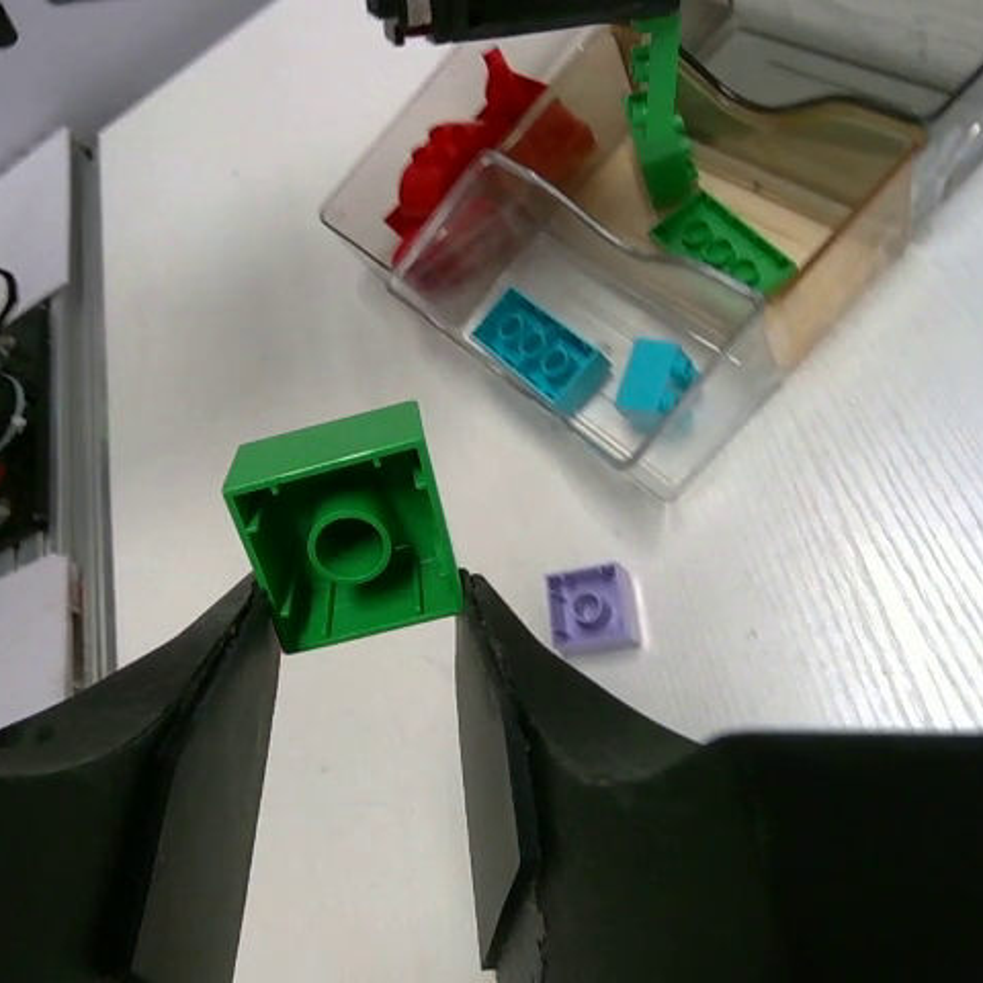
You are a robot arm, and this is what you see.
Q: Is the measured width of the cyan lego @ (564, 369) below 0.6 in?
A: no
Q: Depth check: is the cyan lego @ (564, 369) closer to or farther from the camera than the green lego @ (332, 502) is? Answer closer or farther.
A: farther
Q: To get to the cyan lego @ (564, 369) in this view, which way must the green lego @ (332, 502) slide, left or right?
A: right
